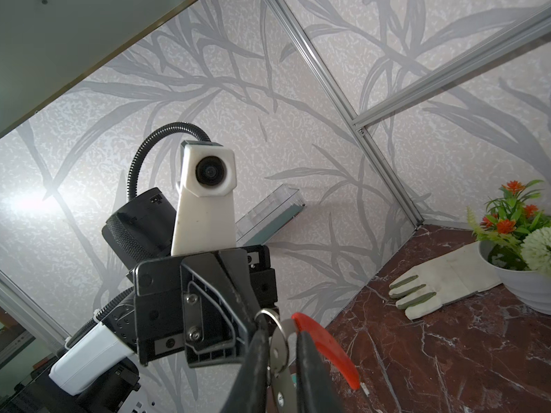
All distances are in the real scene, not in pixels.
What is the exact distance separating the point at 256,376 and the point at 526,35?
20.43 inches

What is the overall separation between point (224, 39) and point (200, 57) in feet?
0.291

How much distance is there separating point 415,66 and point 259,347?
0.637 m

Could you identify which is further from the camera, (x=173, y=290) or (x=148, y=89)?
(x=148, y=89)

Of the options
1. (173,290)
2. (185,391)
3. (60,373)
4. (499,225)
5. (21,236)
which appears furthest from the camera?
(185,391)

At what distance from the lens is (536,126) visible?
1.348 feet

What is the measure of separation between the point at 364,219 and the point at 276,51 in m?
0.591

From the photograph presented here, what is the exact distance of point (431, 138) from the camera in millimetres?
595

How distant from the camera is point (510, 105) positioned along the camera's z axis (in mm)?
422

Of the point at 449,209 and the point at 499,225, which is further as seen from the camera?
the point at 449,209

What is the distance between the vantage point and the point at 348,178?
2.605 ft

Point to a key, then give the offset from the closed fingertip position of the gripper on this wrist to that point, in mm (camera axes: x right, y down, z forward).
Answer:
(278, 352), offset (1, -1, -9)

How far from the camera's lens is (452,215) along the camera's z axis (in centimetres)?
70.2

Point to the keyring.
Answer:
(332, 352)

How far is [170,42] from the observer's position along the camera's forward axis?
2.187 ft

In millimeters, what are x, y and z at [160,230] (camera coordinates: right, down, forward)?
(-110, 21, 225)

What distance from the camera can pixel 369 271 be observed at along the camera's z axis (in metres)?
0.823

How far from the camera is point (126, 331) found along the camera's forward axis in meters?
0.258

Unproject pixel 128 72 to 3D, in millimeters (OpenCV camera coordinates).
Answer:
(-402, -346, 647)
